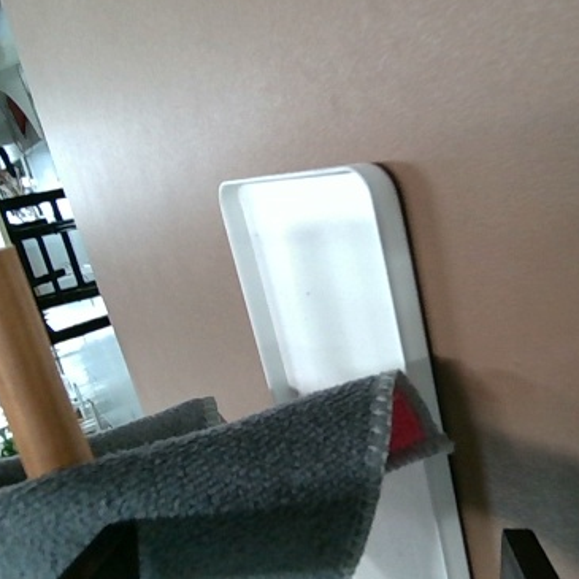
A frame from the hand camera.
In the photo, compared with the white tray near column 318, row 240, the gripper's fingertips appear lower.
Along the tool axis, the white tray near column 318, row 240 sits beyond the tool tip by 44 mm.
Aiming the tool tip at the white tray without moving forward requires 4 mm to the left and 80 mm up.
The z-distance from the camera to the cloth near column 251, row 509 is 140 mm.
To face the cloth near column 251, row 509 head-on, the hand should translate 14 mm to the left and 18 mm up.
